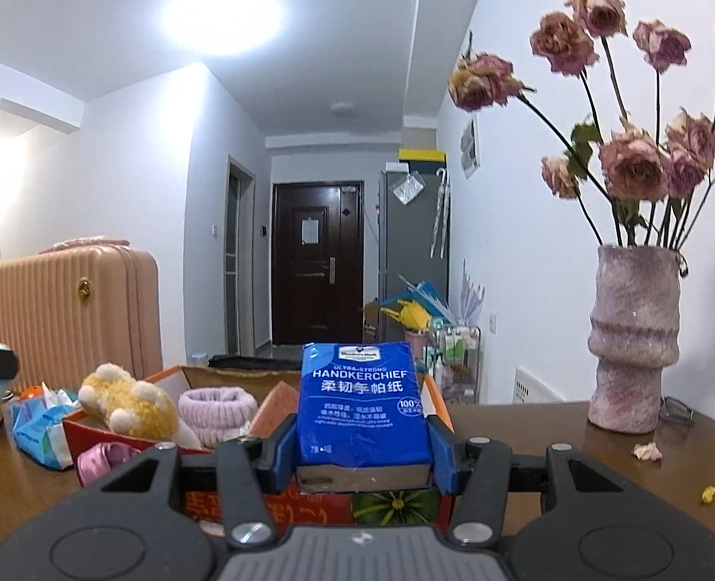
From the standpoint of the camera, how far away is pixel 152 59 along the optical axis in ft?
7.557

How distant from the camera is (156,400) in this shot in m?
0.254

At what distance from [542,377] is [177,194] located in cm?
264.2

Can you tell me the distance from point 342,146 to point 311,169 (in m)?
0.498

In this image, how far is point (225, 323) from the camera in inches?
135.85

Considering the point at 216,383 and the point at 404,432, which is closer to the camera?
the point at 404,432

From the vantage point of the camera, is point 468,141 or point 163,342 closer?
point 468,141

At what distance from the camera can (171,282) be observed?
8.477 ft

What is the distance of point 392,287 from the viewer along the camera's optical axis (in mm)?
2994

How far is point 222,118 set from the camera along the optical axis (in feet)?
10.137

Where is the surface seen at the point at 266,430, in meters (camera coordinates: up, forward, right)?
(-0.100, 0.254, -0.067)

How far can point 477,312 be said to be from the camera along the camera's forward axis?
2032 mm

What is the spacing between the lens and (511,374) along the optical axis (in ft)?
4.755

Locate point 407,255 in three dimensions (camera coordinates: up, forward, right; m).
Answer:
(0.280, 2.977, 0.397)

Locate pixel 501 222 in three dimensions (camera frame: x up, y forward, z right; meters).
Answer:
(0.324, 1.633, 0.655)

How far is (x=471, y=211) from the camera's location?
220.4cm

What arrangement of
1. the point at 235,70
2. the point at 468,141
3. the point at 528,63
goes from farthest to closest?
the point at 235,70 → the point at 468,141 → the point at 528,63

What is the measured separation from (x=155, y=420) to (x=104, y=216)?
314.3 centimetres

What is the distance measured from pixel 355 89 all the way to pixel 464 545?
12.378 ft

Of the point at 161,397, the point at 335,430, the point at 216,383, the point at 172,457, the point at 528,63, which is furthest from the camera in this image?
the point at 528,63

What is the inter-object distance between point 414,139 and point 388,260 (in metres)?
1.469

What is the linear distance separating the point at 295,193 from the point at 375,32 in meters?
2.654

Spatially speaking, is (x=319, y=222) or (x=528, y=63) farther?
(x=319, y=222)
